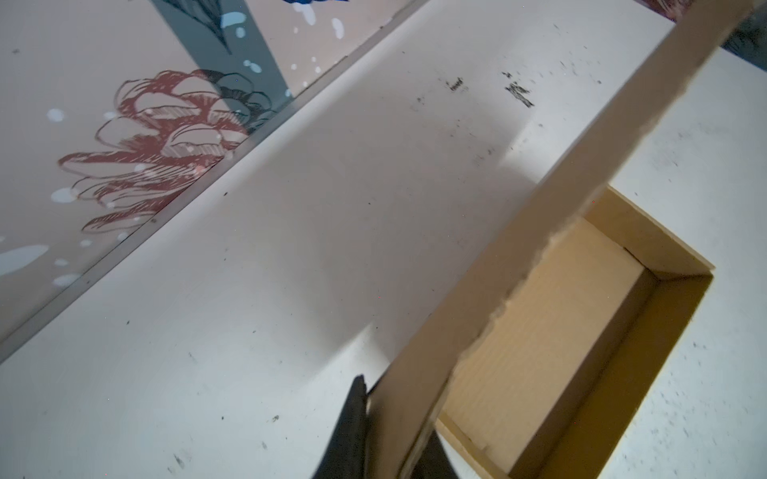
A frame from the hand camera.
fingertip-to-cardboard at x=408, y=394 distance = 18 mm
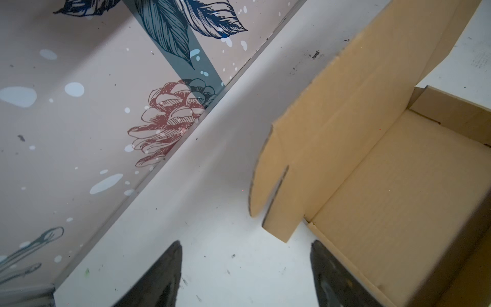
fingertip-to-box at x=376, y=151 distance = 316 mm
